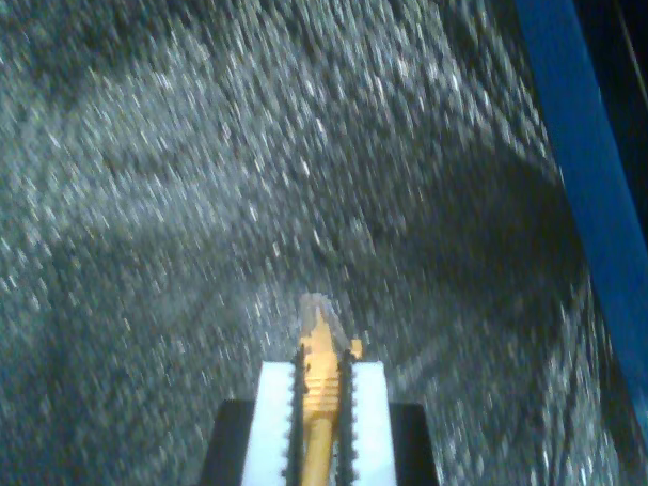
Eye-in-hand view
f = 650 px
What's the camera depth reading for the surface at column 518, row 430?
15.1 inches

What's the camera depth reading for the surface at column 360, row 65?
15.8 inches

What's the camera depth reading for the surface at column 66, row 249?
13.9 inches

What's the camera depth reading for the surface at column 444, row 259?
15.6 inches

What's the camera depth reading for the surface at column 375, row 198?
15.4 inches

